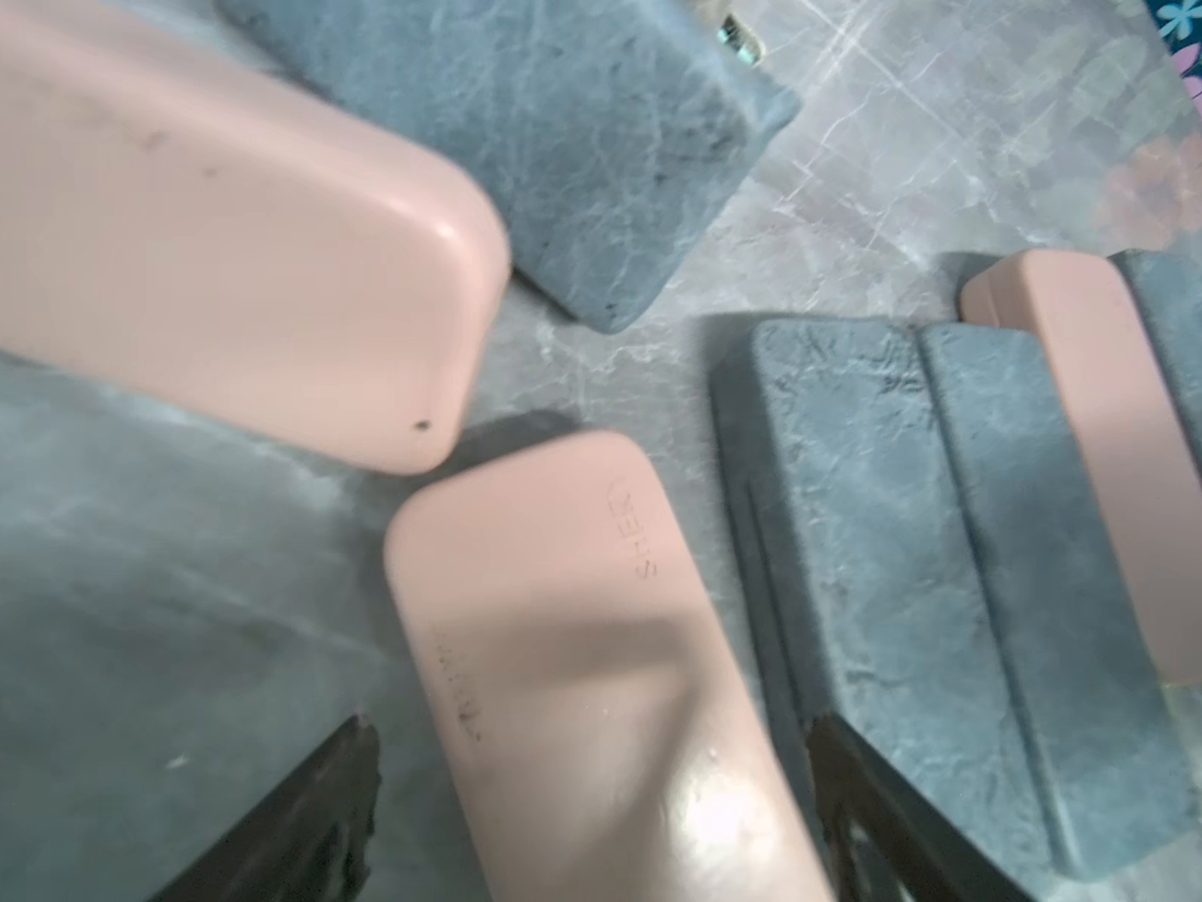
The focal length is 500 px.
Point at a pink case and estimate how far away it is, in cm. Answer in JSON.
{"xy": [624, 797], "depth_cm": 10.0}
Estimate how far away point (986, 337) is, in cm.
18.2
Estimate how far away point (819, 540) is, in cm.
13.5
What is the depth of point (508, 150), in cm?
11.7
